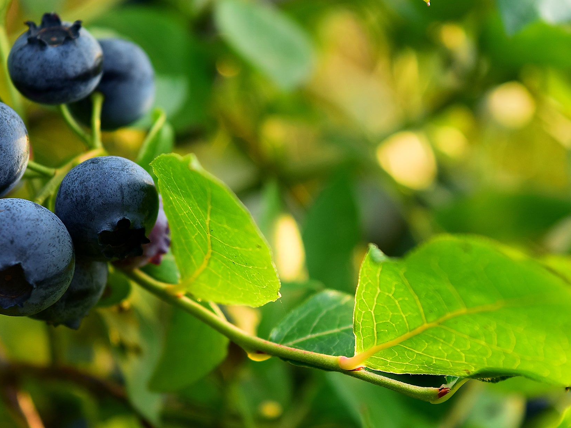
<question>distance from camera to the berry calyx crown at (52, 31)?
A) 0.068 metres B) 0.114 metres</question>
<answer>B) 0.114 metres</answer>
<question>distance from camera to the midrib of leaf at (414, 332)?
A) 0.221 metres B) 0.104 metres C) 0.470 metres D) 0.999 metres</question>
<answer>B) 0.104 metres</answer>
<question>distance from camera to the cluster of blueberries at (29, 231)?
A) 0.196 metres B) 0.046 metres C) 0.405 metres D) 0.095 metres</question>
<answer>D) 0.095 metres</answer>
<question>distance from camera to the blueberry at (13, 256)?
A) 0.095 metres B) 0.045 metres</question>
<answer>A) 0.095 metres</answer>
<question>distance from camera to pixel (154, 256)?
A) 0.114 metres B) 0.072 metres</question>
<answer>A) 0.114 metres</answer>
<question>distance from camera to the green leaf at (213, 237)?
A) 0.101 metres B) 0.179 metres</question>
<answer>A) 0.101 metres</answer>
